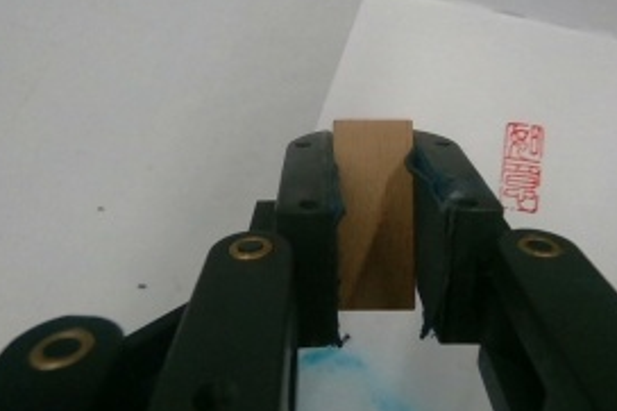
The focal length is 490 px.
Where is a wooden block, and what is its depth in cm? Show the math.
Pixel: (370, 144)
Edges: (372, 120), (375, 307)
Apparent size = √((375 − 372)² + (307 − 120)²) = 187 px
True size ≈ 3.9 cm
Depth = focal length × true size / apparent size = 490 × 3.9 / 187 = 10.2 cm
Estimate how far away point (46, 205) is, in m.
0.182
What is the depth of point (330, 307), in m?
0.086
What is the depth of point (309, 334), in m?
0.086
